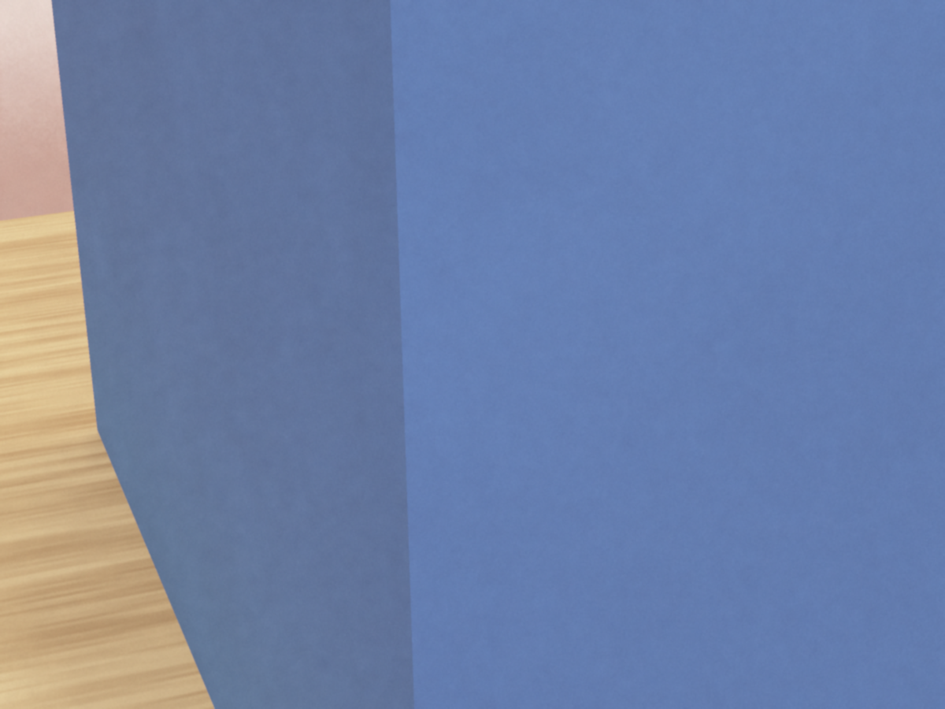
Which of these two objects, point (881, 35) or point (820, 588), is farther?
point (820, 588)

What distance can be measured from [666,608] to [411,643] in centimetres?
3.9

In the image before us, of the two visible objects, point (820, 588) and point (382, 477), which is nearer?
point (382, 477)

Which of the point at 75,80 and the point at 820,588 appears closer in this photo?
the point at 820,588

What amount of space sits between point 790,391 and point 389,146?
0.072 meters

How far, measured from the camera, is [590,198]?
26.6cm

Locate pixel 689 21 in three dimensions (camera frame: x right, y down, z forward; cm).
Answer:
(2.8, -4.2, 26.1)

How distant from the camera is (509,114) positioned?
257mm

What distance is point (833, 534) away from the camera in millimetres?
303

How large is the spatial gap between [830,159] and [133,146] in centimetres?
21.0

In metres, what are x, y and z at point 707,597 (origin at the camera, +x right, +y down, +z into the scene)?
(0.034, 0.036, 0.300)

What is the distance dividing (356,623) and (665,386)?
0.220ft

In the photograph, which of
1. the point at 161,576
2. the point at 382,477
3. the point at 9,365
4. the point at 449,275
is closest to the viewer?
the point at 449,275

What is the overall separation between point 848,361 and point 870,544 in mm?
32

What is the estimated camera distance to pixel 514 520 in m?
0.283

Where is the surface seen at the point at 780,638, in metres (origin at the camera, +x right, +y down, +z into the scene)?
(0.046, 0.043, 0.308)

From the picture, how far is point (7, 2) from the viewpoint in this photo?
35.08 inches

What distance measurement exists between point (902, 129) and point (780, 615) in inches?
2.99

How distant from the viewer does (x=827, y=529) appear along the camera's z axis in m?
0.302

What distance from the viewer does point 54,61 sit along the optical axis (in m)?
0.908

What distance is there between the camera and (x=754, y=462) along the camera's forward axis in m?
0.293

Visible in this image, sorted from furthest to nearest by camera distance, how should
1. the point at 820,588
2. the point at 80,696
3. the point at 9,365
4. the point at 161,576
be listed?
the point at 9,365, the point at 161,576, the point at 80,696, the point at 820,588

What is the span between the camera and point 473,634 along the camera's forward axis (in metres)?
0.288
